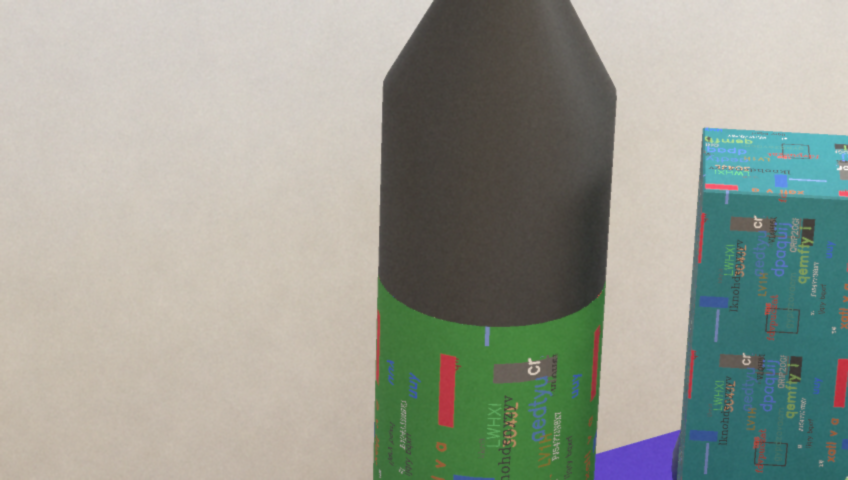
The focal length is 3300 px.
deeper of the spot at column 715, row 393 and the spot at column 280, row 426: The spot at column 280, row 426.
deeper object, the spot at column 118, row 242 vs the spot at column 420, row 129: The spot at column 118, row 242.
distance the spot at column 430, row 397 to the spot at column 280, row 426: 0.43 m.
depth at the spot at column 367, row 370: 1.69 m.
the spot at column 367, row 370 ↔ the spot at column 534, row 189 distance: 0.49 m.
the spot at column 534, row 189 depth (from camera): 1.21 m.
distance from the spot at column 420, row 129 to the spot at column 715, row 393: 0.15 m.
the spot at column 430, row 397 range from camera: 1.26 m.
